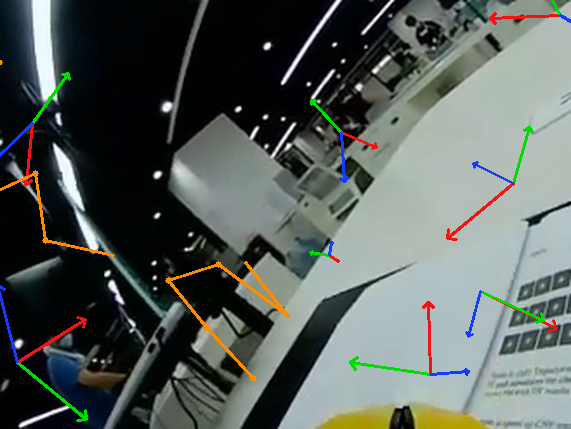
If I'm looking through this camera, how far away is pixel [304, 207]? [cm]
358.6
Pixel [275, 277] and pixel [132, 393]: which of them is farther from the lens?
pixel [275, 277]
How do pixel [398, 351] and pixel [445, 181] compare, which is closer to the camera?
pixel [398, 351]
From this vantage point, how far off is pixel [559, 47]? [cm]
35.9
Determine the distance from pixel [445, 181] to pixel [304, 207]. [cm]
322.4
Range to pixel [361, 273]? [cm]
37.7
